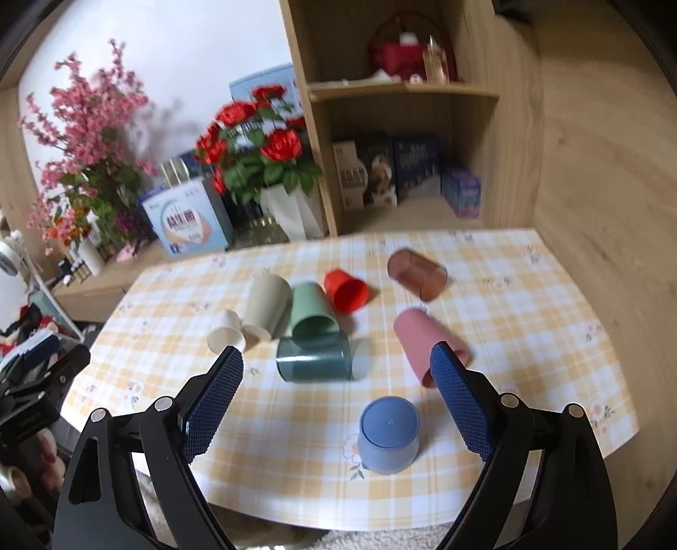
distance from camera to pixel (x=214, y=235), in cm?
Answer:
76.6 cm
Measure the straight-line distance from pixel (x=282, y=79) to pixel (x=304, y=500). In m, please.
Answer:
0.957 m
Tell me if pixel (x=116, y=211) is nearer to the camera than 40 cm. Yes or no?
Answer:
No
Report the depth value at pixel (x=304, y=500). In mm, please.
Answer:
226 mm
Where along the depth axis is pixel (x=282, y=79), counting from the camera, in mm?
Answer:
609 mm
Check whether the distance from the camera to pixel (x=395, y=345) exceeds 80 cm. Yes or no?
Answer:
No
